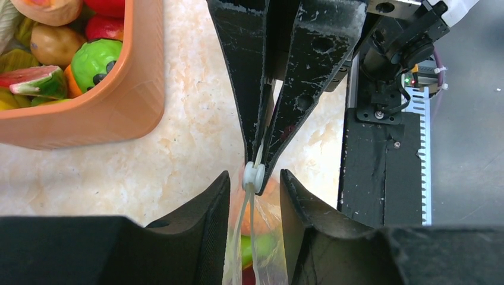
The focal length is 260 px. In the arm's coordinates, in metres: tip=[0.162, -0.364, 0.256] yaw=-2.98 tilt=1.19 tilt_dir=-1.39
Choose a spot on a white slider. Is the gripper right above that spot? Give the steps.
White slider: at (254, 176)
Where the gripper would land: (256, 175)
Offset right in the image ≈ -0.001 m
Offset up in the image ≈ 0.000 m
Image right, in the arm's axes = (cos(yaw), sin(yaw)) = (cos(-2.98), sin(-2.98)) = (-0.987, -0.161)
Image up, in the arm's axes = (-sin(yaw), cos(yaw)) = (0.161, -0.987)
Move = offset right × image right + offset up × image up = -0.001 × (-0.987, -0.161) + 0.000 × (0.161, -0.987) = (0.001, 0.000) m
Goal = tip + move = (0.162, -0.364) + (0.001, 0.000) = (0.163, -0.364) m
Length of the move = √(0.001² + 0.000²) = 0.001 m
Lined up (within 0.02 m)? 0.001 < 0.02, so yes
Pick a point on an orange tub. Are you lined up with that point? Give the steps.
Orange tub: at (119, 113)
Where the gripper would land: (256, 175)
Offset right in the image ≈ -0.171 m
Offset up in the image ≈ 0.101 m
Image right, in the arm's axes = (cos(yaw), sin(yaw)) = (cos(-2.98), sin(-2.98)) = (-0.987, -0.161)
Image up, in the arm's axes = (-sin(yaw), cos(yaw)) = (0.161, -0.987)
Move = offset right × image right + offset up × image up = -0.171 × (-0.987, -0.161) + 0.101 × (0.161, -0.987) = (0.185, -0.072) m
Goal = tip + move = (0.162, -0.364) + (0.185, -0.072) = (0.347, -0.436) m
Length of the move = √(0.185² + (-0.072)²) = 0.199 m
Lined up (within 0.02 m)? 0.199 ≥ 0.02, so no
